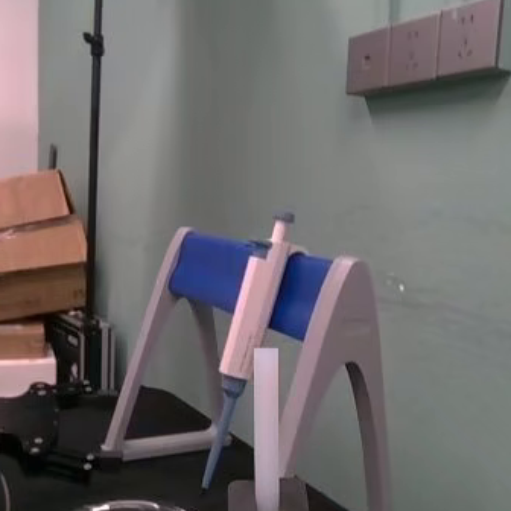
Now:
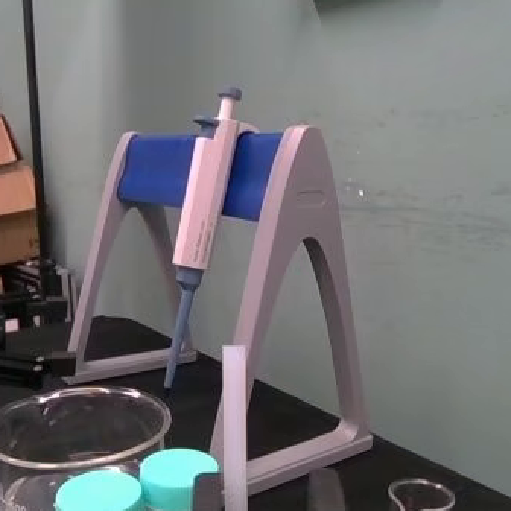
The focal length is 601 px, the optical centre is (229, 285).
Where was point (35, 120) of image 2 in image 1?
[93, 186]
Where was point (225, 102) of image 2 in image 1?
[279, 225]
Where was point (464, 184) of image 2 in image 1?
[504, 293]
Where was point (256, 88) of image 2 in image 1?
[307, 179]
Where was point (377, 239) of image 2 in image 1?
[415, 334]
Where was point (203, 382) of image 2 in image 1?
[238, 469]
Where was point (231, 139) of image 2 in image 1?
[282, 260]
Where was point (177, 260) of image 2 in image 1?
[223, 369]
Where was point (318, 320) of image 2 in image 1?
[352, 405]
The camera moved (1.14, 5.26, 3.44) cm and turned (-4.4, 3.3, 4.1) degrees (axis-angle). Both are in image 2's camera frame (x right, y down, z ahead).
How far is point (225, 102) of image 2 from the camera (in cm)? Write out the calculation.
Match in image 1: (279, 225)
Lens distortion: small
With the camera's turn undone = (279, 225) rotated by (4.4, -3.3, -4.1) degrees = (239, 176)
Parallax in y = 176 - 102 = 74 px
Pixels from centre = 176 - 285 = -109 px
Depth = (focal length * move down - pixels from centre * move ahead) / parallax = (601 * 5.26 - (-109) * 3.44) / 74 = (3161.26 - (-374.96)) / 74 = 3536.22 / 74 = 47.8 cm
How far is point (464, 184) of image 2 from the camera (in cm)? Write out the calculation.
Match in image 1: (504, 293)
Lens distortion: small
With the camera's turn undone = (504, 293) rotated by (4.4, -3.3, -4.1) degrees = (462, 229)
Parallax in y = 229 - 184 = 45 px
Pixels from centre = 229 - 285 = -56 px
Depth = (focal length * move down - pixels from centre * move ahead) / parallax = (601 * 5.26 - (-56) * 3.44) / 45 = (3161.26 - (-192.64)) / 45 = 3353.9 / 45 = 74.5 cm
